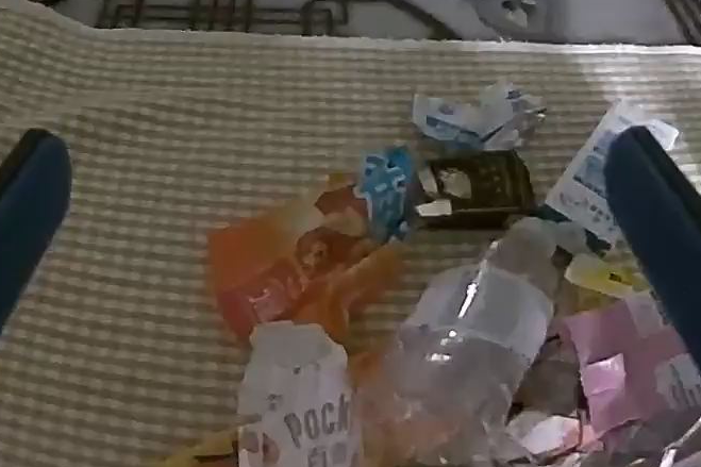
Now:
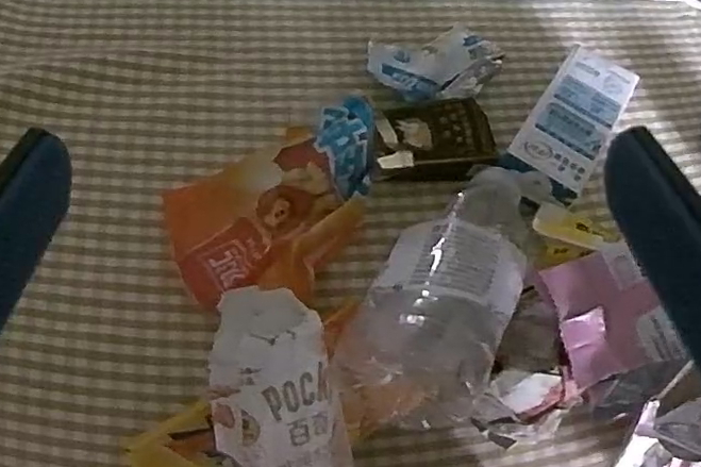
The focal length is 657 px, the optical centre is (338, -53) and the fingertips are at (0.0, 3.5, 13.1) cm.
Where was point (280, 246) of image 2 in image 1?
[316, 286]
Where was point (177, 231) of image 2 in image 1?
[218, 268]
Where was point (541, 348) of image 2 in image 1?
[564, 393]
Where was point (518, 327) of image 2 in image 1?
[543, 372]
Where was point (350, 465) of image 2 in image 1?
out of view
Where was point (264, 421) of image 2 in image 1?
[284, 446]
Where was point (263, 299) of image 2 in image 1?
[293, 332]
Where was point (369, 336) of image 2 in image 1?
[394, 374]
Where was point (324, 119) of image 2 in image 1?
[366, 167]
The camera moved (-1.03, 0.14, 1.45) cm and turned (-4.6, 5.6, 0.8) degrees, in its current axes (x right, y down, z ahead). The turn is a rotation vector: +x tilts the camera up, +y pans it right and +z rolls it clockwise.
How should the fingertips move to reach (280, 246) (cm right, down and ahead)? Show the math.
Same point in image 1: (316, 286)
Lens distortion: too large to triangulate
Depth by eye ≈ 29.3 cm
Right of the camera ≈ -2.8 cm
Down from the camera ≈ 14.4 cm
From the fingertips = (right, down, depth) - fingertips = (-2.8, 14.4, 29.3) - (0.0, 3.5, 13.1) = (-2.8, 10.9, 16.2) cm
Between the fingers? no
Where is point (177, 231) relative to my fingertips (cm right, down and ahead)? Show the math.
Same point in image 1: (218, 268)
Lens distortion: too large to triangulate
Depth by eye ≈ 30.7 cm
Right of the camera ≈ -8.3 cm
Down from the camera ≈ 14.6 cm
From the fingertips = (right, down, depth) - fingertips = (-8.3, 14.6, 30.7) - (0.0, 3.5, 13.1) = (-8.3, 11.1, 17.6) cm
Between the fingers? no
